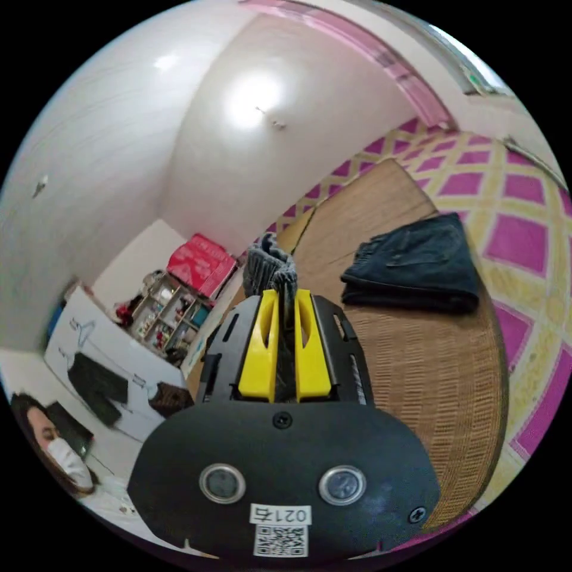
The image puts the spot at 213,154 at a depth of 5.7 feet.
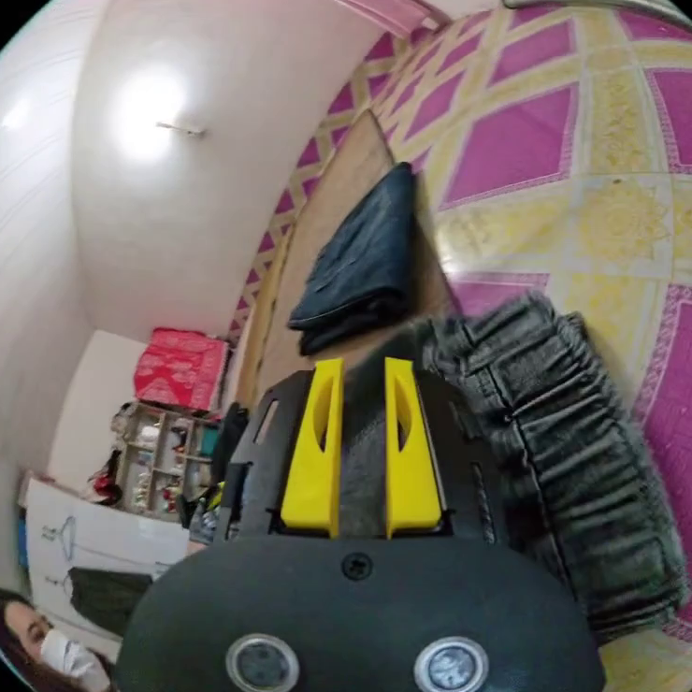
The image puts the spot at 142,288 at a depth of 8.3 feet.
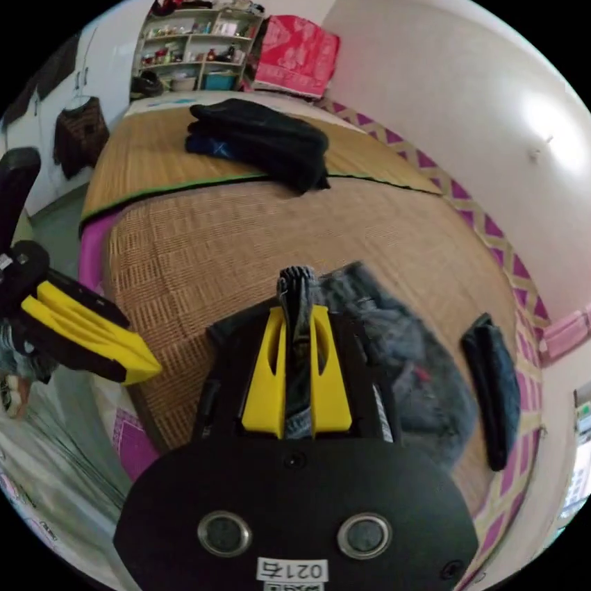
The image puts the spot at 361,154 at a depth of 3.1 feet.
